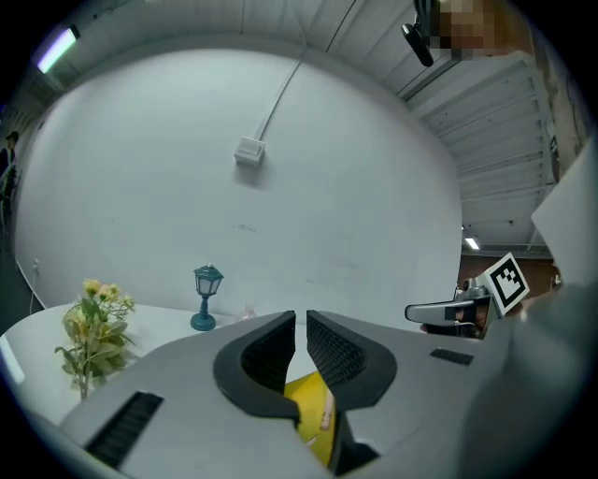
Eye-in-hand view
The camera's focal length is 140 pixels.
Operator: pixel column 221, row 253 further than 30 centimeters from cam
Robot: Yes.
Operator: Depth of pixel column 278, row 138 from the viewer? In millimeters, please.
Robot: 489 millimeters.
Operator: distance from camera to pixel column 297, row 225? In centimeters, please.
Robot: Estimated at 51.0 centimeters.
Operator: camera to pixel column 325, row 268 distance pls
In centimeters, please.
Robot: About 54.0 centimeters from the camera.
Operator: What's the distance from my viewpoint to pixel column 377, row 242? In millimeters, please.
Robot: I'd say 615 millimeters.
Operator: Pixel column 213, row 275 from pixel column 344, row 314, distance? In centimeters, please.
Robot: 53.7 centimeters
